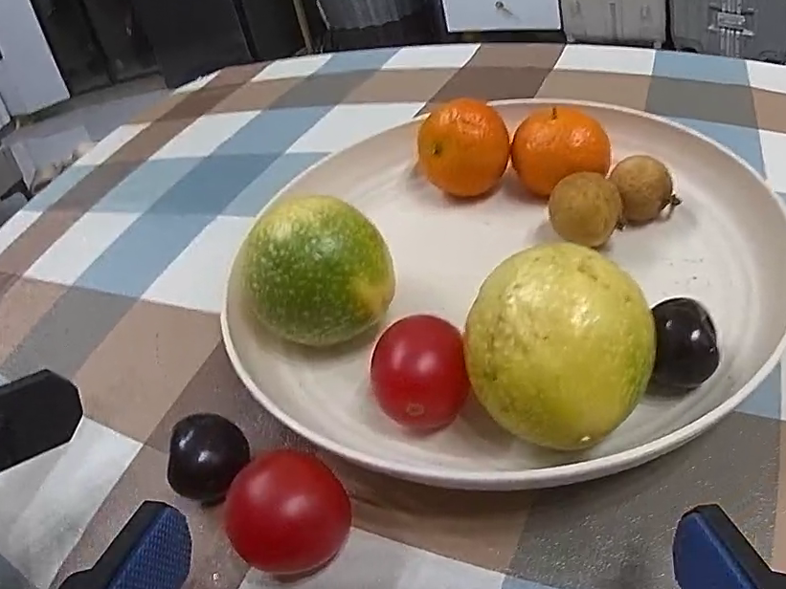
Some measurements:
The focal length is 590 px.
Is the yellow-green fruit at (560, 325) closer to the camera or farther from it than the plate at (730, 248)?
Closer.

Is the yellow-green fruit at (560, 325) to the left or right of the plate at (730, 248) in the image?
Left.

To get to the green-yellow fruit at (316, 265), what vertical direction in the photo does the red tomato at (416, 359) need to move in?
Up.

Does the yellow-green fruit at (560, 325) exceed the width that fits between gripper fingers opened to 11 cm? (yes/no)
No.

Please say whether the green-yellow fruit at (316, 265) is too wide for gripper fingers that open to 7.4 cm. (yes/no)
No.

